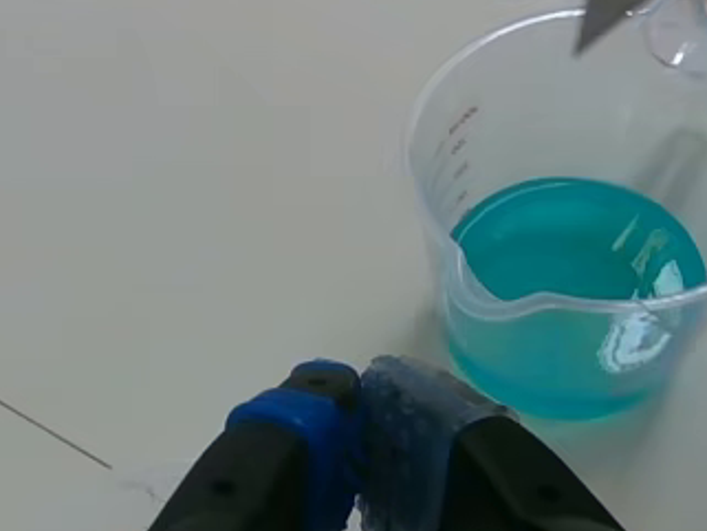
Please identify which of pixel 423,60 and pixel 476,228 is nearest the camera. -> Pixel 476,228.
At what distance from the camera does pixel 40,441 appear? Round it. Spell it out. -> Twenty-eight centimetres.
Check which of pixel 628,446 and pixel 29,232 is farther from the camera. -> Pixel 29,232.
